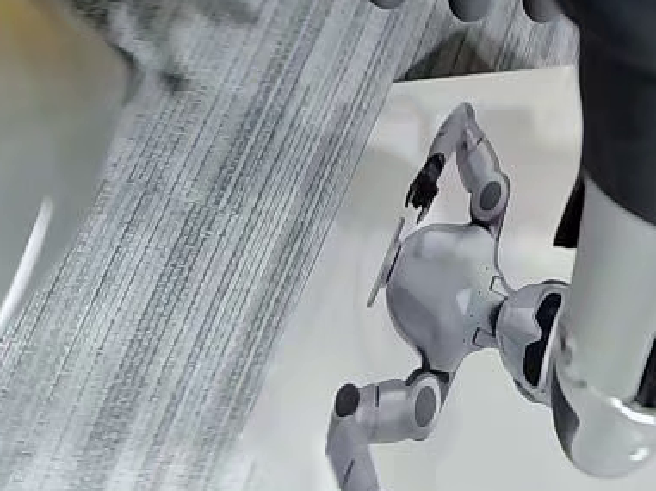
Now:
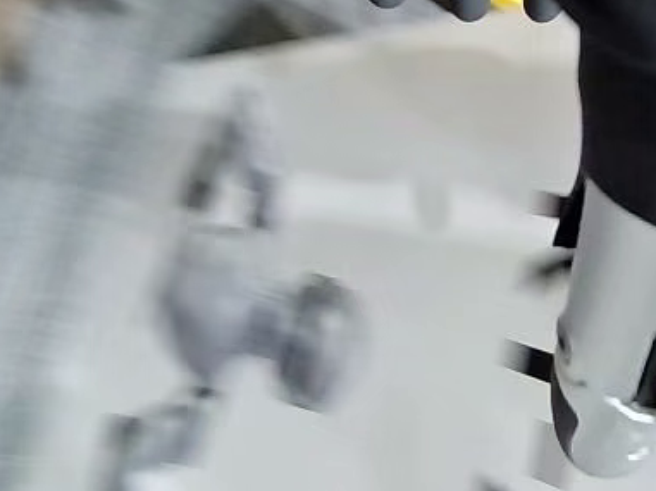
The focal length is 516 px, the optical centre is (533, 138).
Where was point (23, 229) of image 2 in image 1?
[276, 215]
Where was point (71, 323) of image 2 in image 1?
[299, 299]
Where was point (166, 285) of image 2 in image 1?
[386, 273]
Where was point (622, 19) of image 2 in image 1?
on the gripper
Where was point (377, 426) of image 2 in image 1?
hidden
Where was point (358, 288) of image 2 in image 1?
hidden
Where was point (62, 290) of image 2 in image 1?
[297, 270]
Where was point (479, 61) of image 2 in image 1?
out of view
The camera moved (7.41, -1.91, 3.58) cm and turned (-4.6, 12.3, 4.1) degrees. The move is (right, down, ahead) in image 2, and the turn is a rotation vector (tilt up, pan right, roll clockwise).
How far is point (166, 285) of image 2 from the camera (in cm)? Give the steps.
Same point in image 1: (386, 273)
Lens distortion: small
With the camera's turn undone = (386, 273) rotated by (4.6, -12.3, -4.1) degrees = (270, 254)
Shift in x = 270 - 166 = 104 px
Pixels from centre = 270 - 533 = -263 px
Depth = (focal length * move right - pixels from centre * move ahead) / shift = (516 * 7.41 - (-263) * 3.58) / 104 = (3823.56 - (-941.54)) / 104 = 4765.1 / 104 = 45.8 cm
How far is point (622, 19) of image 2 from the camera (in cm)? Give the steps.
Same point in image 1: it moves with the camera, so can't triangulate
Depth ~ 6.5 cm
